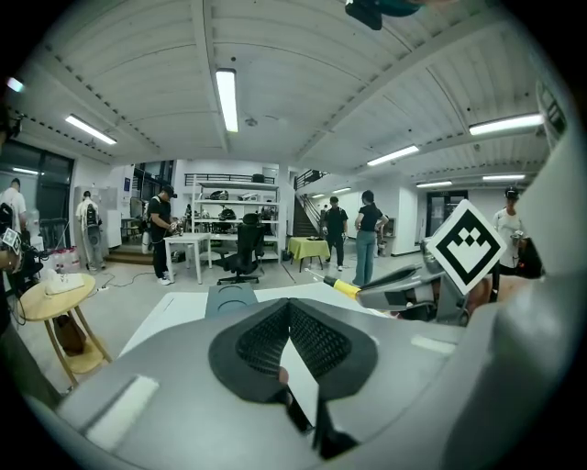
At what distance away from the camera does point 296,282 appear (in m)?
2.376

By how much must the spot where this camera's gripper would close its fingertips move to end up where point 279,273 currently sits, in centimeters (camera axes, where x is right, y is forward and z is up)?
(-22.6, 263.0, -76.9)

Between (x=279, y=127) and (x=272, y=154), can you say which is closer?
(x=279, y=127)

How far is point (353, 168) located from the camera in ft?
13.514

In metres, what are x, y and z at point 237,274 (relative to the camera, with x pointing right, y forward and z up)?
(-0.819, 2.017, -0.656)

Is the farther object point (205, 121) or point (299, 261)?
point (299, 261)

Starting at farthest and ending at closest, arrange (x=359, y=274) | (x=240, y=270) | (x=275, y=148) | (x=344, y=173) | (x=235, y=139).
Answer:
(x=344, y=173) > (x=275, y=148) > (x=235, y=139) > (x=359, y=274) > (x=240, y=270)

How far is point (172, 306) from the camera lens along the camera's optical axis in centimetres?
37.1

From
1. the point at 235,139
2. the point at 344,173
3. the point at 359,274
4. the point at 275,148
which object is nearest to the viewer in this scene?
the point at 359,274

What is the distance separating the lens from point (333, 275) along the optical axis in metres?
2.686

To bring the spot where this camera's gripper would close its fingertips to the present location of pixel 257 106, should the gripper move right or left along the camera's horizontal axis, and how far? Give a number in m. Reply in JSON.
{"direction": "left", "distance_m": 0.531}

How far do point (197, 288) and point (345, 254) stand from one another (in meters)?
4.093

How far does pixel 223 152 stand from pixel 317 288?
3.951m

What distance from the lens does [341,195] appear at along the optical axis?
6.045m

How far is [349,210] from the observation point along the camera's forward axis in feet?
18.609

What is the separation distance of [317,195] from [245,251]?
525.9cm

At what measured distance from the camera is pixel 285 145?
307.1 centimetres

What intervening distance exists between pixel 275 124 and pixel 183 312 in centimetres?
301.1

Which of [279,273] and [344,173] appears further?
[344,173]

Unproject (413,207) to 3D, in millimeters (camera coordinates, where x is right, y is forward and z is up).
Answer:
(4532, 4054, 947)

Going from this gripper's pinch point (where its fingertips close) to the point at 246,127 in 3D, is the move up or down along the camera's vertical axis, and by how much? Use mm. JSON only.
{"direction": "up", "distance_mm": 2154}

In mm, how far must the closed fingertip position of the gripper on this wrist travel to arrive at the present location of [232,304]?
335

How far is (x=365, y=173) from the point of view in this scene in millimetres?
4264

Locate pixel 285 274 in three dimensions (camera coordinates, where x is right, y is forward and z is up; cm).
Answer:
(-8.6, 267.5, -84.1)

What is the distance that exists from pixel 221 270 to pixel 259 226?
4.983 ft

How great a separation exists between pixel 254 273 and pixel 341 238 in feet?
6.607

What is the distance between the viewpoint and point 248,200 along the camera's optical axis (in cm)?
301.4
